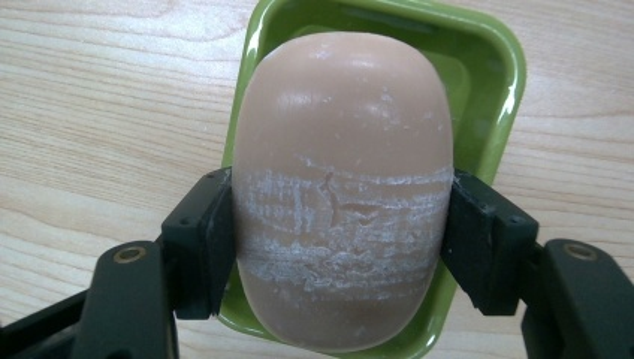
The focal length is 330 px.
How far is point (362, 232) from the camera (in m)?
0.074
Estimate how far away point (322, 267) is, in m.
0.076
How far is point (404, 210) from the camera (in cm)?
7.4
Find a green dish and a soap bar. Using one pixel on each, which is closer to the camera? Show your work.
Green dish: pixel (465, 41), depth ~ 11.0 cm
Soap bar: pixel (344, 165), depth ~ 6.9 cm
Depths: 6.9 < 11.0
Closer to the camera: soap bar
